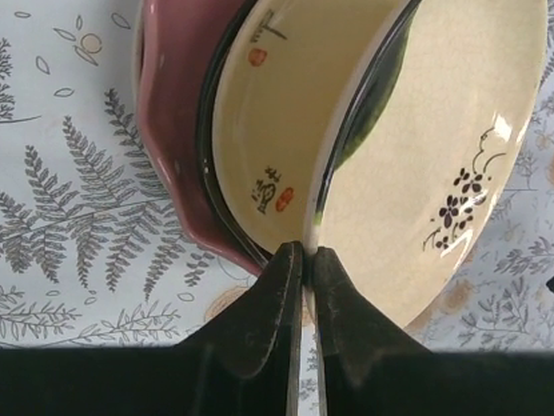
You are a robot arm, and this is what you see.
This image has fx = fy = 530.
(1) Taking 110 mm as the threshold, is the surface at column 477, row 147 beyond it from the camera? Write 1 for yes and 0 for no.
Solution: 1
(2) The surface at column 120, row 119 is how far from the camera in mm? Leave out the unit.
Solution: 219
(3) Could you check if the surface at column 155, row 110 is closer to the camera than 300 mm? Write 1 for yes and 0 for no.
Solution: 1
(4) For this image, determine the depth of the surface at column 114, row 206. Use mm. Leave out the unit.
Solution: 232
(5) What's the camera's distance to the surface at column 406, row 195 in mm? Leave out the unit.
Solution: 211
